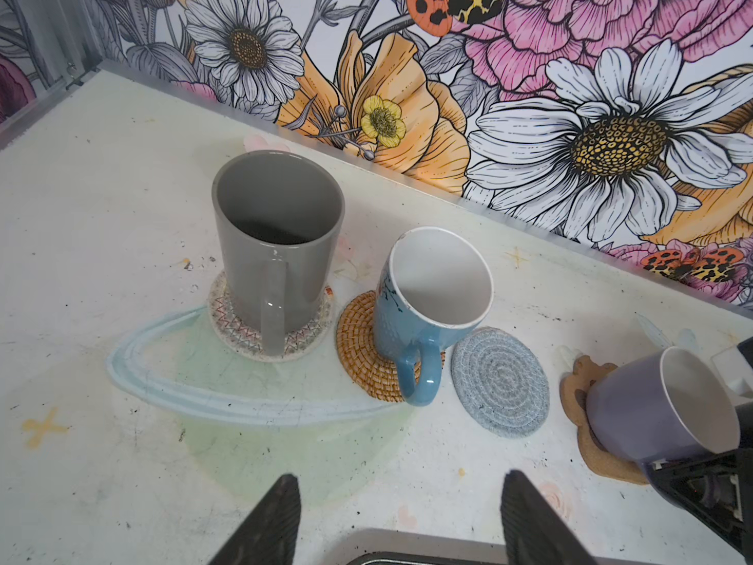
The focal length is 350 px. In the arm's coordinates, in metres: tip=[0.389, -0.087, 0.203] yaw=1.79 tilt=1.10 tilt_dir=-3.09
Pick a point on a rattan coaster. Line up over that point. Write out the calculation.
Rattan coaster: at (372, 371)
Spot straight below the gripper: (312, 534)
Gap right in the picture ~ 0.036 m
Gap up in the picture ~ 0.115 m
Picture right, in the arm's axes = (cos(yaw), sin(yaw)) = (cos(1.79), sin(1.79)) = (-0.217, 0.976)
Picture up, in the arm's axes = (-sin(yaw), cos(yaw)) = (-0.976, -0.217)
Move = gap right * picture right + gap up * picture up = 0.036 * (-0.217, 0.976) + 0.115 * (-0.976, -0.217) = (-0.120, 0.010) m
New position = tip + move = (0.389, -0.087) + (-0.120, 0.010) = (0.269, -0.077) m
Length of the move = sqrt((-0.120)**2 + 0.010**2) = 0.120 m
Lined up already (within 0.02 m)? 0.120 >= 0.02, so no
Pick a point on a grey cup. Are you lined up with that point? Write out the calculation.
Grey cup: at (277, 195)
Spot straight below the gripper: (312, 534)
Gap right in the picture ~ -0.065 m
Gap up in the picture ~ 0.193 m
Picture right, in the arm's axes = (cos(yaw), sin(yaw)) = (cos(1.79), sin(1.79)) = (-0.217, 0.976)
Picture up, in the arm's axes = (-sin(yaw), cos(yaw)) = (-0.976, -0.217)
Move = gap right * picture right + gap up * picture up = -0.065 * (-0.217, 0.976) + 0.193 * (-0.976, -0.217) = (-0.174, -0.105) m
New position = tip + move = (0.389, -0.087) + (-0.174, -0.105) = (0.215, -0.192) m
Length of the move = sqrt((-0.174)**2 + (-0.105)**2) = 0.203 m
Lined up (within 0.02 m)? 0.203 >= 0.02, so no
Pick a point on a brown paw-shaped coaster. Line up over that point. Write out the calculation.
Brown paw-shaped coaster: at (602, 460)
Spot straight below the gripper: (312, 534)
Gap right in the picture ~ 0.272 m
Gap up in the picture ~ 0.058 m
Picture right, in the arm's axes = (cos(yaw), sin(yaw)) = (cos(1.79), sin(1.79)) = (-0.217, 0.976)
Picture up, in the arm's axes = (-sin(yaw), cos(yaw)) = (-0.976, -0.217)
Move = gap right * picture right + gap up * picture up = 0.272 * (-0.217, 0.976) + 0.058 * (-0.976, -0.217) = (-0.116, 0.253) m
New position = tip + move = (0.389, -0.087) + (-0.116, 0.253) = (0.273, 0.166) m
Length of the move = sqrt((-0.116)**2 + 0.253**2) = 0.278 m
Lined up already (within 0.02 m)? 0.278 >= 0.02, so no
